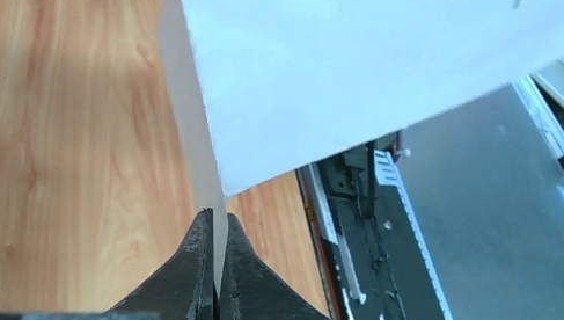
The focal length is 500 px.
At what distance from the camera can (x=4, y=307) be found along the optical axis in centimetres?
29.9

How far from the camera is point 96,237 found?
35.9 cm

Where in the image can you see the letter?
(370, 33)

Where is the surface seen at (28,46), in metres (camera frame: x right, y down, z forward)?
(-0.224, -0.100, 0.418)

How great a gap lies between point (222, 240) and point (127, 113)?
0.35 m

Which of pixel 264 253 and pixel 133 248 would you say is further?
pixel 264 253

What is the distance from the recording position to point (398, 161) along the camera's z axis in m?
0.62

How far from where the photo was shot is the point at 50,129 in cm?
38.6

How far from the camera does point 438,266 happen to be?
0.55 metres

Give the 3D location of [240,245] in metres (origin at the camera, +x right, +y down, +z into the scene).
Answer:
(-0.010, 0.019, 0.112)

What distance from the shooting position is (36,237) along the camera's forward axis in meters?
0.33

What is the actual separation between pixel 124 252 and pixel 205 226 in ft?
0.87

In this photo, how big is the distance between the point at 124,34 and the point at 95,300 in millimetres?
276

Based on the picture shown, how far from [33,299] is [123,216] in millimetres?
93

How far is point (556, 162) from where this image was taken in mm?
847

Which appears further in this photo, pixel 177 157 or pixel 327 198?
pixel 327 198

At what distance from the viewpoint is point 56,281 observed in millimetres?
325

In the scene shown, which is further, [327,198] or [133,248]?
[327,198]
